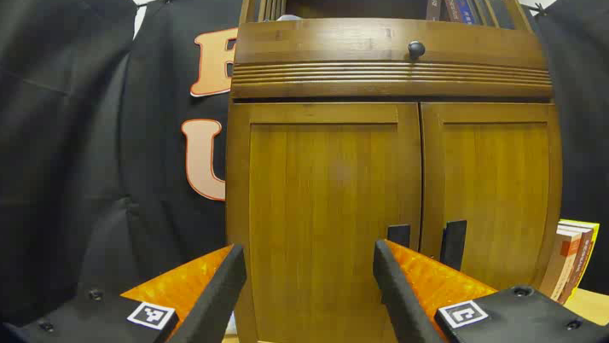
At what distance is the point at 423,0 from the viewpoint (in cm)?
69.8

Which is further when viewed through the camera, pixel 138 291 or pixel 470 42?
pixel 470 42

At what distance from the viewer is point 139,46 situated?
888 mm

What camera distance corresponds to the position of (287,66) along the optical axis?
380mm

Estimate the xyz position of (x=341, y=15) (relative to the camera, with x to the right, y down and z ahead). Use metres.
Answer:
(0.121, -0.559, 0.734)

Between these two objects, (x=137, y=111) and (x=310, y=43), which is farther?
(x=137, y=111)

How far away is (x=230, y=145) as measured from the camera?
1.259ft

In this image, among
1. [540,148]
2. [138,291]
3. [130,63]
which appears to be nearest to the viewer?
[138,291]

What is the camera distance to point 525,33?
1.063 ft

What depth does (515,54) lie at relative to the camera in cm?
33.0

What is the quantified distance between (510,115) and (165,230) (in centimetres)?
111.2

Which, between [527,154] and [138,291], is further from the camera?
[527,154]

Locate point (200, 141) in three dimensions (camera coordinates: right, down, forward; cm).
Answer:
(-35.7, -10.8, 88.6)

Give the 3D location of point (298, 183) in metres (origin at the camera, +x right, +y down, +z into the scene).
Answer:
(-0.008, 0.020, 0.381)

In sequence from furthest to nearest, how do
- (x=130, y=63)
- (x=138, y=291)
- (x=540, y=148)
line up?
(x=130, y=63), (x=540, y=148), (x=138, y=291)

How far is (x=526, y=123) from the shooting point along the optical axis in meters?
0.329

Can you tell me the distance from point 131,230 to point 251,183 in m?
0.786

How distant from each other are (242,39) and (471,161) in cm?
42.5

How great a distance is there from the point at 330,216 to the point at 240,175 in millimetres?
142

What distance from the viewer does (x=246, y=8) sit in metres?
0.400

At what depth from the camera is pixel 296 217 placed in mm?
383

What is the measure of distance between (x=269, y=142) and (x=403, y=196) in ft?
0.687

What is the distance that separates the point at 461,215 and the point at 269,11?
0.651 meters
